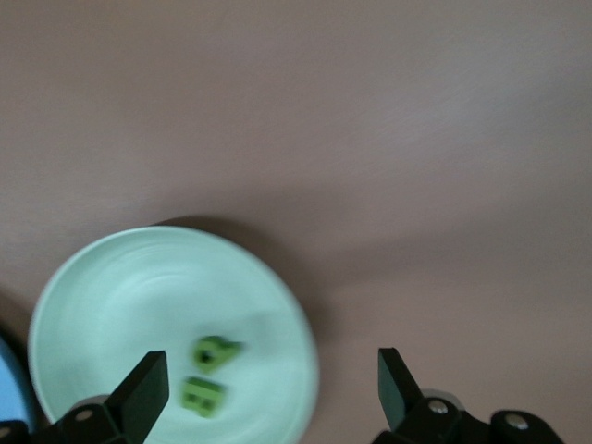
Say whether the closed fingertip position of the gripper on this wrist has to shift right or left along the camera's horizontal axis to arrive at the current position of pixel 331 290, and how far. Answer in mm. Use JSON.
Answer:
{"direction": "right", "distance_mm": 35}

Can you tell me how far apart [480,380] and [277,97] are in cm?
25.0

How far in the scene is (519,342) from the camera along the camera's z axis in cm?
25.5

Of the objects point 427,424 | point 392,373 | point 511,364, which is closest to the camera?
point 427,424

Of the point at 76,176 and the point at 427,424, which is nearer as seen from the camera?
the point at 427,424

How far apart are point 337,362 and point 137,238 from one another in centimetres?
16.8

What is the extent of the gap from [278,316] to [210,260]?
6.2 centimetres

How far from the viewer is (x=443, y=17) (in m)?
0.23

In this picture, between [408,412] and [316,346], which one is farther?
[316,346]

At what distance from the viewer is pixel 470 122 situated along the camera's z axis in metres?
0.23

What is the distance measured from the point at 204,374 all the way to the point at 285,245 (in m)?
0.12

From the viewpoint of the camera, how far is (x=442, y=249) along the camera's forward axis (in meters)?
0.25

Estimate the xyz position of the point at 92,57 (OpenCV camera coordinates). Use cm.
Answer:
(-14.3, -11.5, 24.5)

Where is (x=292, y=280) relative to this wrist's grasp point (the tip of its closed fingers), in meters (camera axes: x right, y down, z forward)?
(0.007, -0.018, 0.095)

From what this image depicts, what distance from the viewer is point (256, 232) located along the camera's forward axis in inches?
10.07

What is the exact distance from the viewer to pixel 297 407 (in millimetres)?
247

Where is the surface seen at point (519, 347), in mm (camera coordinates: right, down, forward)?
(159, 89, 255)

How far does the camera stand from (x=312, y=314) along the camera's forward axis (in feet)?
0.86

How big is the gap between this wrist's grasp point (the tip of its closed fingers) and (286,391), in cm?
11.0

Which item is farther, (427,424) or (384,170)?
(384,170)

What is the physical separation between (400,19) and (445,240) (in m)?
0.15

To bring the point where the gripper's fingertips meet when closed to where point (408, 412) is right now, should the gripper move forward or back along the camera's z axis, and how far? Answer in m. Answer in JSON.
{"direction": "back", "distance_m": 0.055}

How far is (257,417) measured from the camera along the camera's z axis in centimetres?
26.5

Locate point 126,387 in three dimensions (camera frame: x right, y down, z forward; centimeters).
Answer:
(-5.7, 5.4, 11.8)

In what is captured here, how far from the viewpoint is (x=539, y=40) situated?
0.738 feet

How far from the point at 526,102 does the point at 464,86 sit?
0.136 ft

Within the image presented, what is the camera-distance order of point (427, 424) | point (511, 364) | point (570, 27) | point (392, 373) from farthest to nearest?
point (511, 364), point (570, 27), point (392, 373), point (427, 424)
